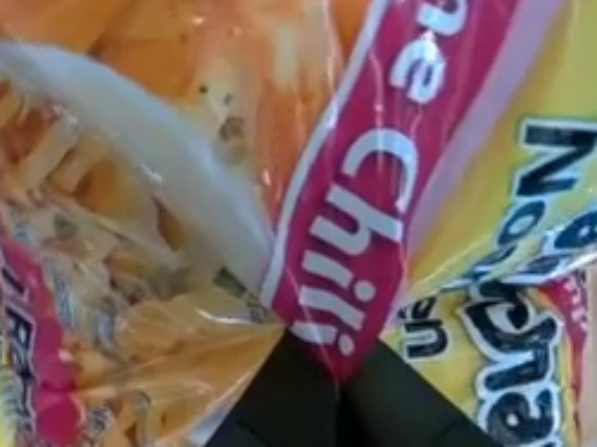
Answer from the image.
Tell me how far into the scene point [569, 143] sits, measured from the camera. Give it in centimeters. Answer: 8.9 cm.
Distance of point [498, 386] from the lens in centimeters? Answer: 11.2 cm.
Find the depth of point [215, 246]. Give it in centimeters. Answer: 8.8 cm.
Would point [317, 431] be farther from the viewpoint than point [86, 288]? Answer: No.
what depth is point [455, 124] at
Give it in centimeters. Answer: 8.3 cm.
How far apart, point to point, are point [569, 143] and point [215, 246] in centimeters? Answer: 4.2 cm.
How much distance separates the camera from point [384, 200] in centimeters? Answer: 8.3 cm.
